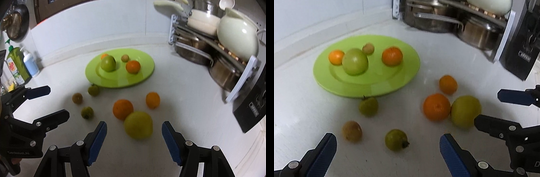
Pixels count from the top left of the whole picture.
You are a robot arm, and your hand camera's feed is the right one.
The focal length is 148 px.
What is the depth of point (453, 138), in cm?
9.8
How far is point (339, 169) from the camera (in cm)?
16.5
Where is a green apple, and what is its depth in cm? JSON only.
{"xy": [355, 62], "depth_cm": 25.5}
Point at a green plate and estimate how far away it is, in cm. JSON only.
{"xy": [332, 81], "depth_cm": 25.7}
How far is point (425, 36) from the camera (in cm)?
43.3
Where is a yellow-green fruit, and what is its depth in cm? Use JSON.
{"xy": [465, 110], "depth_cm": 18.2}
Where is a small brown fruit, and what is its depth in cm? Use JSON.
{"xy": [367, 48], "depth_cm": 31.6}
